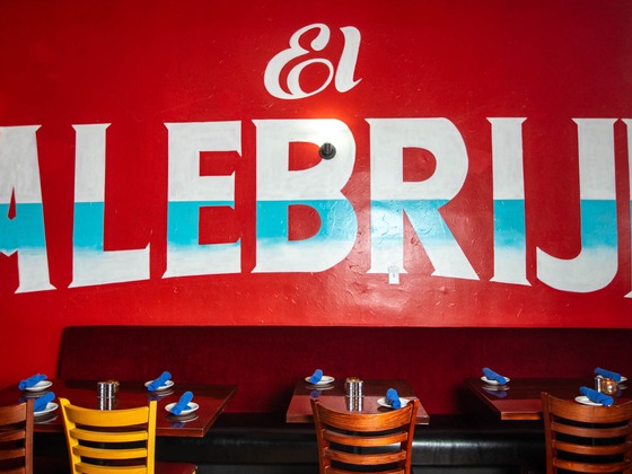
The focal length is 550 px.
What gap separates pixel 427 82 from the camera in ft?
12.8

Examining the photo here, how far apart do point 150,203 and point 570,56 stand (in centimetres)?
319

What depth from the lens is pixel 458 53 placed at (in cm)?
392

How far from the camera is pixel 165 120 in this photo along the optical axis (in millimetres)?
4021

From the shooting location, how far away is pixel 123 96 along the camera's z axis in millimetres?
4057

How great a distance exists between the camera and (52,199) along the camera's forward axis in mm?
4033

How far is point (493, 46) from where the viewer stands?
3897 mm

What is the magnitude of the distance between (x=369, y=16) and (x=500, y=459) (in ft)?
10.2

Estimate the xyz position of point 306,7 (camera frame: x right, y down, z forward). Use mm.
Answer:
(-68, -1678, 4008)

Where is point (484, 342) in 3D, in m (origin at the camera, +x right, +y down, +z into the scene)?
(1.15, 0.72, 3.71)

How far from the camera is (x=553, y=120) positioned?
12.6 ft

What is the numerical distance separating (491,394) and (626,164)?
1.99 metres

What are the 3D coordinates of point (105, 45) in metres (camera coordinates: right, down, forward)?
(-1.55, -1.41, 4.10)

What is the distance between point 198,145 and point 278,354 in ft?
5.24

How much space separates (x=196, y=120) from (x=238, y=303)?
1.35 m

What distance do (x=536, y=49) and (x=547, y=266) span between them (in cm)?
156

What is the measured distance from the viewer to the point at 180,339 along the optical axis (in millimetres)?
3815

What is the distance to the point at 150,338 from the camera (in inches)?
151
